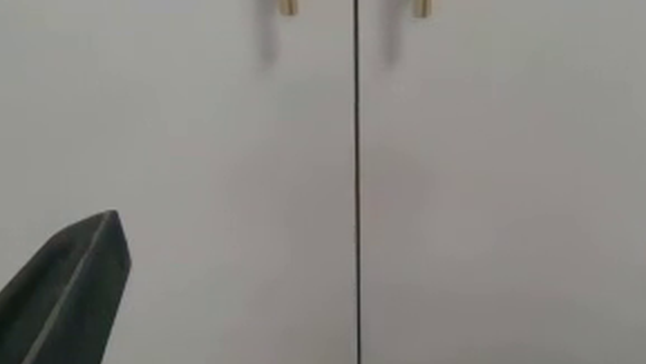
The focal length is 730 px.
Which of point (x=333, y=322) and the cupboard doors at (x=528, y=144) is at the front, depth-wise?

Between point (x=333, y=322) and the cupboard doors at (x=528, y=144), the one closer to the camera is the cupboard doors at (x=528, y=144).

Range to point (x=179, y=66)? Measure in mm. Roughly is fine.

Along the camera's viewing axis, point (x=179, y=66) is 492 mm out.

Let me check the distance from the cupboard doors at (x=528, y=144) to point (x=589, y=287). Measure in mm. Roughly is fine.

The segment joining the cupboard doors at (x=528, y=144) and point (x=589, y=287) has a length of 151 mm.

